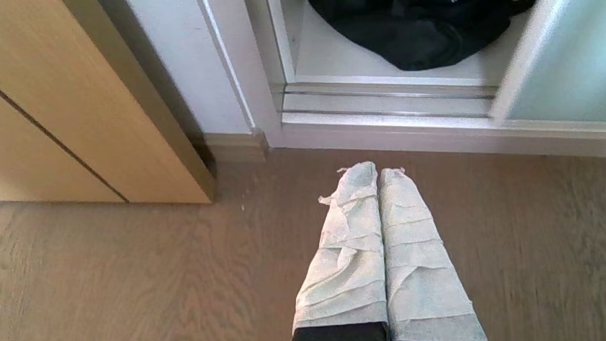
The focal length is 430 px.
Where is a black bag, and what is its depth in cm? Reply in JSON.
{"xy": [420, 6], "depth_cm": 75.3}
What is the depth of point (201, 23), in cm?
52.7
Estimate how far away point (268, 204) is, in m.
0.790
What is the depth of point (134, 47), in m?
0.560
